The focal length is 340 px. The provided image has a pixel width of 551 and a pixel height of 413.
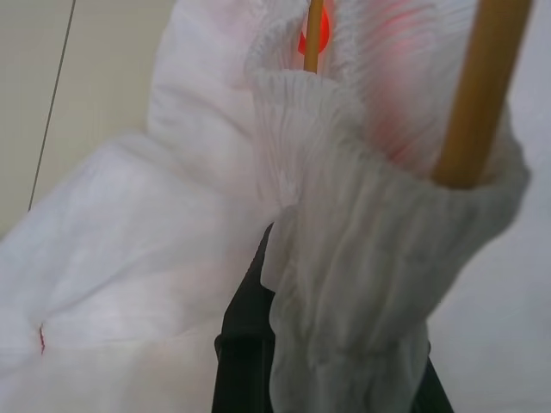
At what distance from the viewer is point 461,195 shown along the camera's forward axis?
72 mm

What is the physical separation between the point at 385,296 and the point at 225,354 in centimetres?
3.3

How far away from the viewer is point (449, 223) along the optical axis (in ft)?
0.233

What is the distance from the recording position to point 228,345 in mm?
62

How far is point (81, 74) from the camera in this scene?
222 millimetres

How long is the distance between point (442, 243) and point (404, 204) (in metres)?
0.014

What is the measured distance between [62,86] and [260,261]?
8.82 inches

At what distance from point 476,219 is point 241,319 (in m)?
0.056

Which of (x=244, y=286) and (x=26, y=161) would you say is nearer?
(x=244, y=286)

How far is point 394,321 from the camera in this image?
69 mm

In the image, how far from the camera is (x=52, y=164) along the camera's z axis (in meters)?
0.207

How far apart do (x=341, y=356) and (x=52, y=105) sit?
24.6 centimetres

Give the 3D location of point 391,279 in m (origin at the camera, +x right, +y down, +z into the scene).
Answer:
(0.023, 0.014, 0.069)

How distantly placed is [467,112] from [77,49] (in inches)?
9.99

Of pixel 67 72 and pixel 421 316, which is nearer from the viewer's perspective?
pixel 421 316

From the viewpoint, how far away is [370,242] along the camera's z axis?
72 mm

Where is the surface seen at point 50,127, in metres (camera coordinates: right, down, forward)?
(-0.146, -0.053, 0.217)

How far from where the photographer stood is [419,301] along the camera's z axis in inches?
2.87

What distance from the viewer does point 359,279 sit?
0.070 metres

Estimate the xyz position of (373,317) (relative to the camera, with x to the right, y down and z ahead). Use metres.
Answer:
(0.019, 0.022, 0.068)
